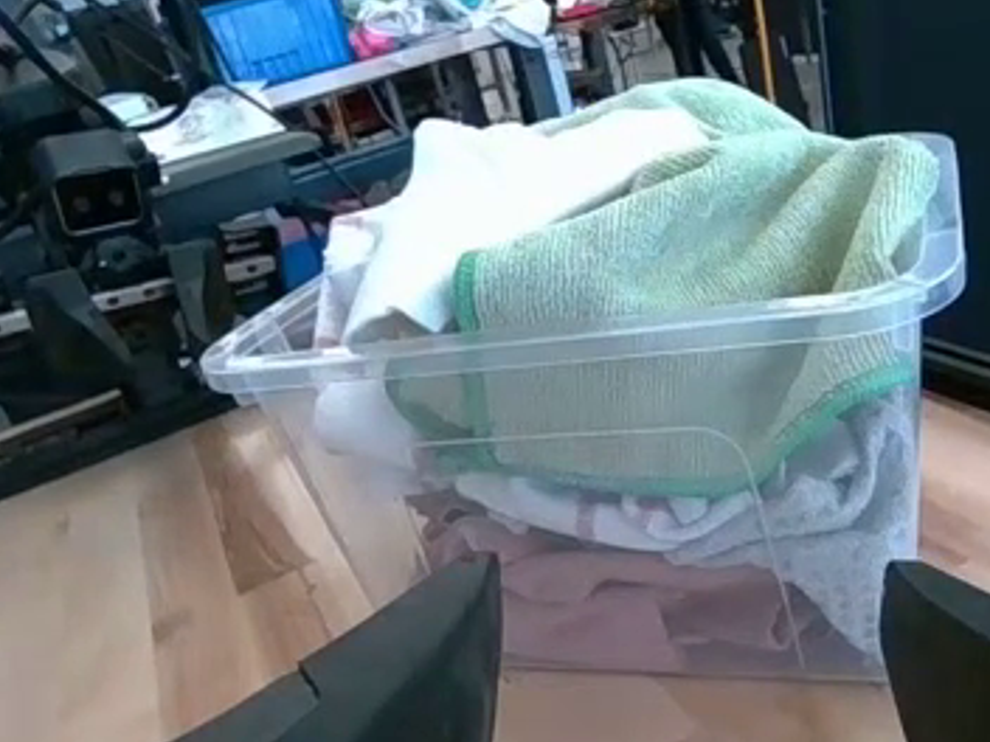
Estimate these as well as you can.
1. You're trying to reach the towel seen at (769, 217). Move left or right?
right
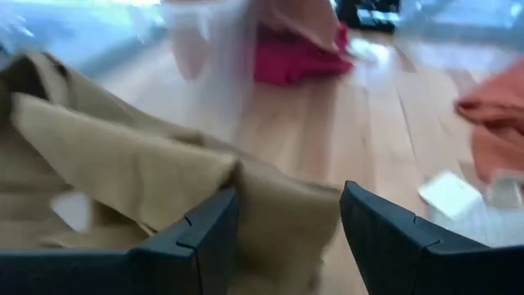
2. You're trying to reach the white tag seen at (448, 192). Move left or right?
right
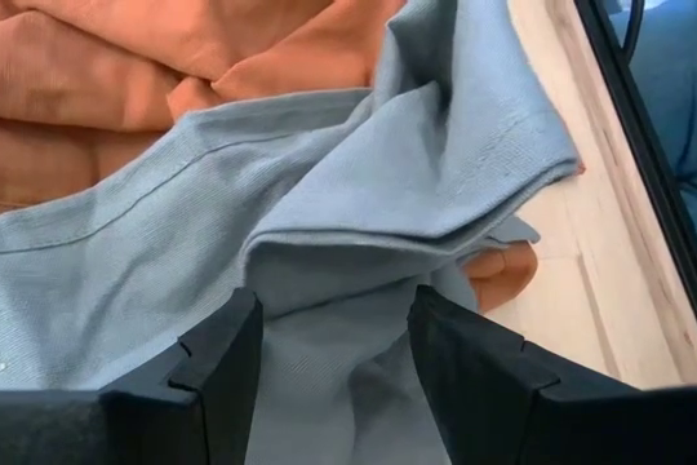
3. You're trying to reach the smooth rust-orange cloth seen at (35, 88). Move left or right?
left
